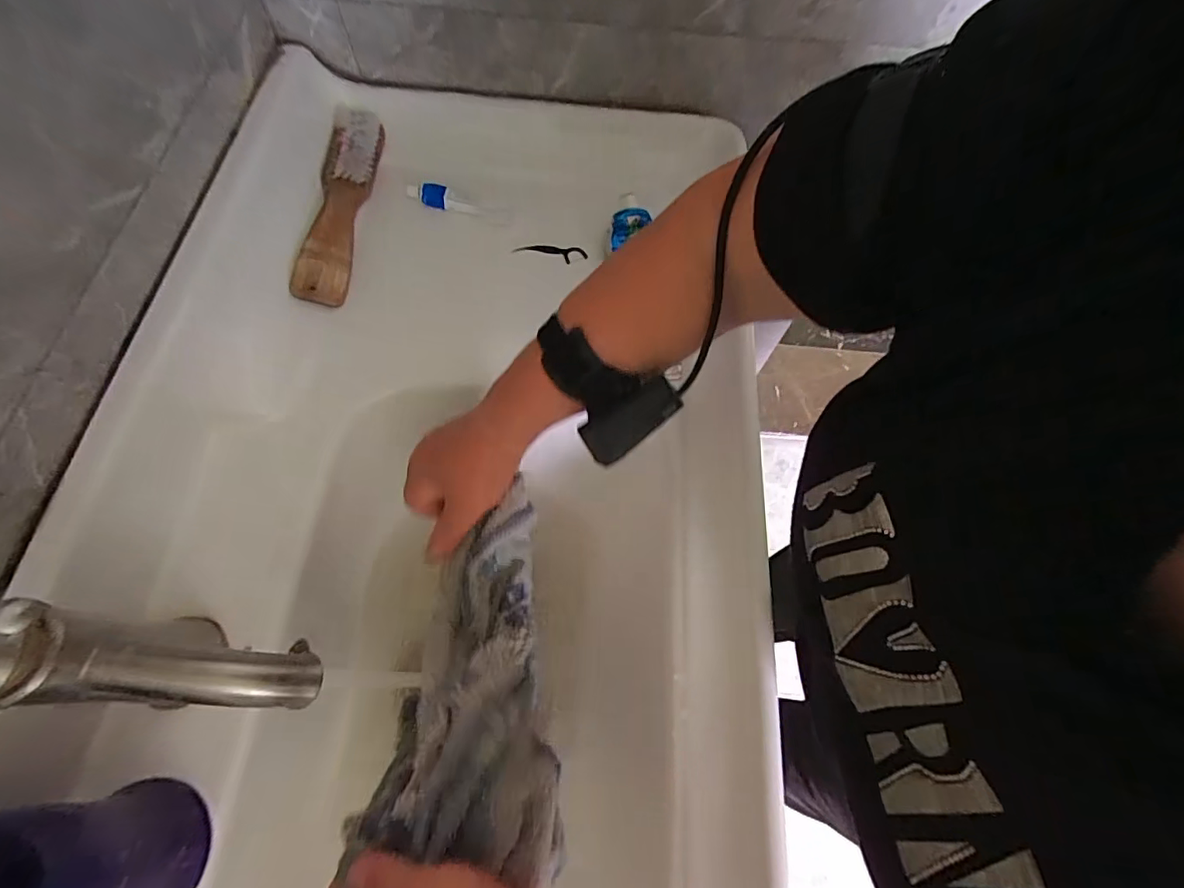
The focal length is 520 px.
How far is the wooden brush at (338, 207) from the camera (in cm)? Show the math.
Opposite edges: (363, 110), (314, 304)
Real size across the view ≈ 18.8 cm
Apparent size = √((363 − 314)² + (304 − 110)²) = 200 px
Depth = focal length × real size / apparent size = 520 × 18.8 / 200 = 48.9 cm
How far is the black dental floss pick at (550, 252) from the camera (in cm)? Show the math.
Opposite edges: (512, 251), (588, 255)
Real size across the view ≈ 7.6 cm
Apparent size = √((588 − 512)² + (255 − 251)²) = 76 px
Depth = focal length × real size / apparent size = 520 × 7.6 / 76 = 52.0 cm
